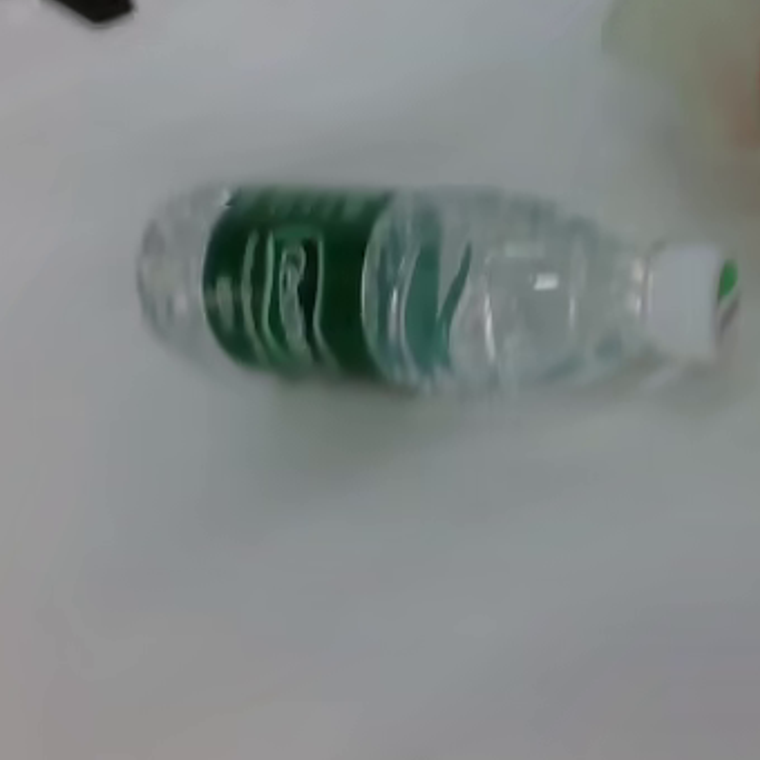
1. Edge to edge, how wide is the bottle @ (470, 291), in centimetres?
Approximately 5.7 cm.
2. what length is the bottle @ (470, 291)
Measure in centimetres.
It's about 17.9 cm long.
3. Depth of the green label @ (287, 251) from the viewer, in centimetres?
38.4 cm from the camera.
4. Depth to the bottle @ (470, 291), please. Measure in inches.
It's 14.6 in away.
